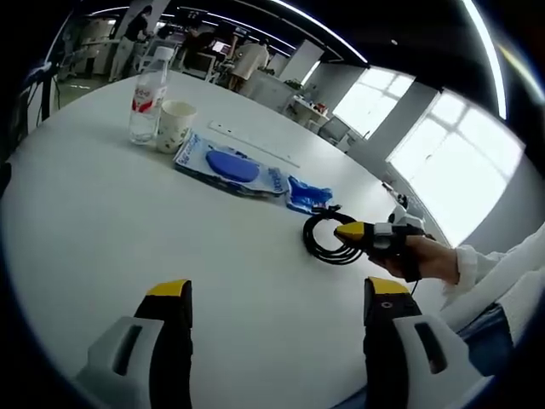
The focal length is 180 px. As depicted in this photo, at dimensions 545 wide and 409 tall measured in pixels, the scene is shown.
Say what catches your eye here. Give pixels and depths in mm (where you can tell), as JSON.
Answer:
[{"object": "larger blue package", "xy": [228, 168], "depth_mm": 311}, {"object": "paper cup", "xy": [174, 125], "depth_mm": 230}, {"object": "small blue packet", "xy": [306, 193], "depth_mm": 394}, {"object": "black coiled cable", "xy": [325, 239]}]

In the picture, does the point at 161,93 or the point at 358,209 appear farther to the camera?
the point at 358,209

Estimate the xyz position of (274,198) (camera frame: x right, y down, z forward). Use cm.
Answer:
(-0.7, -0.9, 35.1)

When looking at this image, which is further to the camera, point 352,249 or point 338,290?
point 352,249

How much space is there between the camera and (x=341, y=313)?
0.23 m

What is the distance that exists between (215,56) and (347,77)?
3.87 meters

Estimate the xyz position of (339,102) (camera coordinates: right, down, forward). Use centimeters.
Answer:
(156.4, -256.6, 391.8)

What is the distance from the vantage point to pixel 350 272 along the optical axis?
0.31 meters

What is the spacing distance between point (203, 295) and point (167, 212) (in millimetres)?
113

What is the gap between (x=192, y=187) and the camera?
0.25 metres

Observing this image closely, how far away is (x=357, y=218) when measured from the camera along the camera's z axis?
511mm

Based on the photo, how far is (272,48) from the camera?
4.36m

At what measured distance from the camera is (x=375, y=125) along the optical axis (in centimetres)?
281.7

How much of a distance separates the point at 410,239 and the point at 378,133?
3122 millimetres

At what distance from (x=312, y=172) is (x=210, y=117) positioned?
0.36m

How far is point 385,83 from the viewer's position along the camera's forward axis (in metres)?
2.69

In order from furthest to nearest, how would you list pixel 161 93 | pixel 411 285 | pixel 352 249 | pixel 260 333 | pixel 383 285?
pixel 411 285
pixel 352 249
pixel 161 93
pixel 260 333
pixel 383 285

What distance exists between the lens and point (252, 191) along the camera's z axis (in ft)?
1.01
